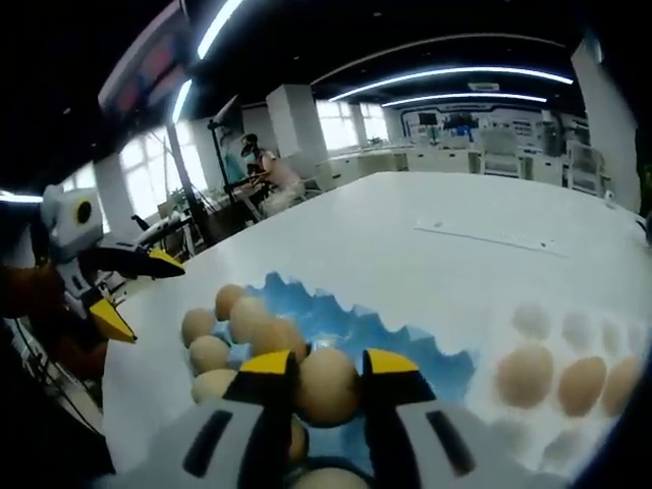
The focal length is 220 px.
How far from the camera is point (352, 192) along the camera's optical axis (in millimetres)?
729

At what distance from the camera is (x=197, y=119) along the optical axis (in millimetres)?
3240

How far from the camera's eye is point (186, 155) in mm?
3324

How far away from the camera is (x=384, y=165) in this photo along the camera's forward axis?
325.9 cm

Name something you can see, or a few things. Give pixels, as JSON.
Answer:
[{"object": "white tray", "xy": [530, 428]}]

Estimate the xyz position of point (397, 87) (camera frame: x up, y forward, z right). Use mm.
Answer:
(4663, 4517, 1961)

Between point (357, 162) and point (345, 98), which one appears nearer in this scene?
point (357, 162)

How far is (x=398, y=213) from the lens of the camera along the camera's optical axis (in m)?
0.445

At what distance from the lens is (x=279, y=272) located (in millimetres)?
327

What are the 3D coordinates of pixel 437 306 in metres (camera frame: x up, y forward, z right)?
(-0.055, 0.192, 0.110)

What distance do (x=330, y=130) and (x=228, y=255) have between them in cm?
559.7

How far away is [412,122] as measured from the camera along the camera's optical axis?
18.182ft

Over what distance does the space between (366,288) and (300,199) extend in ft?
6.462

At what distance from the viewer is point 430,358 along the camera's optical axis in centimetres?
12.1

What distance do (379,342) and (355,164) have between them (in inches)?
124.00

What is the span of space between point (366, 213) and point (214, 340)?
0.421 meters

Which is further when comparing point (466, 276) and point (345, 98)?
point (345, 98)

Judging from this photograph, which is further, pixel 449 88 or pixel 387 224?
pixel 449 88
